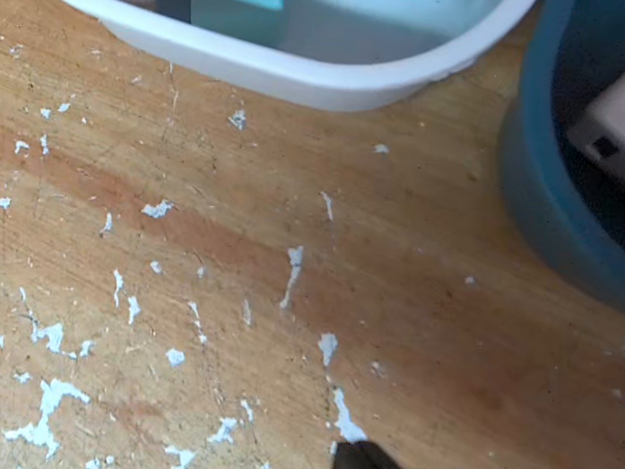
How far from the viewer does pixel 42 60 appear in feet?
0.763

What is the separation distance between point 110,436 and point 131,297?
0.046m

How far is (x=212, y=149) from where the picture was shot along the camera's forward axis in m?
0.231

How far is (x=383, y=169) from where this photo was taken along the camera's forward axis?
0.761ft

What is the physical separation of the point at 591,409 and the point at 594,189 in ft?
0.200

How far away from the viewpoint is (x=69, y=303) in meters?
0.221

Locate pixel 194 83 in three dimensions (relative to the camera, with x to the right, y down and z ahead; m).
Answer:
(-0.045, -0.055, 0.234)

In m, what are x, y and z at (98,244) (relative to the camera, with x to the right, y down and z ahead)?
(-0.081, 0.005, 0.224)

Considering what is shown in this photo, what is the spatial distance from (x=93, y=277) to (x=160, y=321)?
3.0 centimetres

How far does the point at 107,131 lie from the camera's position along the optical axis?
9.05 inches

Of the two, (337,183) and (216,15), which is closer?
(216,15)

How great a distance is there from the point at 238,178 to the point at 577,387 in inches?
4.54

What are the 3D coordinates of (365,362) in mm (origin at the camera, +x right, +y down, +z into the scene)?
(14, 38, 224)

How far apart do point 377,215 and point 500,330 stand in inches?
1.86

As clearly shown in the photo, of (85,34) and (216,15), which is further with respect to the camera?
(85,34)

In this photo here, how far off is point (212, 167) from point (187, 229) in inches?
0.93

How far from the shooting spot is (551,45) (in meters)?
0.167

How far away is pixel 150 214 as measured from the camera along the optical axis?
22.7 cm

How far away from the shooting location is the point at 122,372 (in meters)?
0.219

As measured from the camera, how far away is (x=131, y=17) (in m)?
0.167
